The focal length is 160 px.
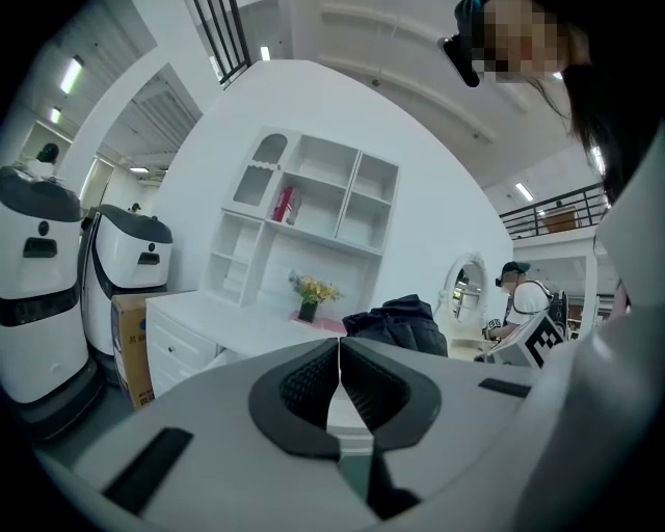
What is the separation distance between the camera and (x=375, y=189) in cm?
115.1

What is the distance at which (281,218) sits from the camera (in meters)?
0.896

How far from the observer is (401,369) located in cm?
6.3

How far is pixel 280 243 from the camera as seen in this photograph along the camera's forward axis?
105.6cm

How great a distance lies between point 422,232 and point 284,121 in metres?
1.564

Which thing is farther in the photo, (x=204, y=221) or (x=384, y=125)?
(x=384, y=125)

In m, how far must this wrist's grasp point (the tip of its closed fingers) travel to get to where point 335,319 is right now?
1.017

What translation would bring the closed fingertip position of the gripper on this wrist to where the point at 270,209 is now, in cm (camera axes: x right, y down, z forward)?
(-37.9, -36.7, 73.2)

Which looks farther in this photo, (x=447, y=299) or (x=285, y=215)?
(x=447, y=299)

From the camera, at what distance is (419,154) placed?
1231 millimetres

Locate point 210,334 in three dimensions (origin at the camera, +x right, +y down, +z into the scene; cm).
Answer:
(-44.0, 24.9, 44.2)

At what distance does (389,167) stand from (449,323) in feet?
4.431

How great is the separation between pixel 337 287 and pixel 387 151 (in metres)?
1.252

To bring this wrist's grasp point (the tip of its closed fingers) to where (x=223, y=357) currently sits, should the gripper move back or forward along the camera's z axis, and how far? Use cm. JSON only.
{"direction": "forward", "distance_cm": 31.7}

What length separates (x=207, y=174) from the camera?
99.7 centimetres

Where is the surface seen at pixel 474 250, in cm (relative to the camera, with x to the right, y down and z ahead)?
(139.0, -12.7, 126.3)

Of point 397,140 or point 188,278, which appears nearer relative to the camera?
point 188,278

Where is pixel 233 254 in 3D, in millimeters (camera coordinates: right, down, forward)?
(-731, -69, 1014)

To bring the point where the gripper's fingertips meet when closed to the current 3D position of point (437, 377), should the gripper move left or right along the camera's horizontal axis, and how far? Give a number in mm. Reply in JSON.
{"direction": "right", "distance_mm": 36}

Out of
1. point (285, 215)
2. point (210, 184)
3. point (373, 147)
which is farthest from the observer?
point (373, 147)

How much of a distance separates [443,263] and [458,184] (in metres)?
0.900

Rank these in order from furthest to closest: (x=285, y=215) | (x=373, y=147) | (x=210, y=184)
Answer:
(x=373, y=147), (x=210, y=184), (x=285, y=215)

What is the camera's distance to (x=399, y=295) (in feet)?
3.724

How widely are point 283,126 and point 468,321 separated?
2.480 m

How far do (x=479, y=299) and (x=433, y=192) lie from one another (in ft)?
3.765

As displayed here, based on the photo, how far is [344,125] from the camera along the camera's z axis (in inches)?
45.26

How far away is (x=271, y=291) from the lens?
3.388 feet
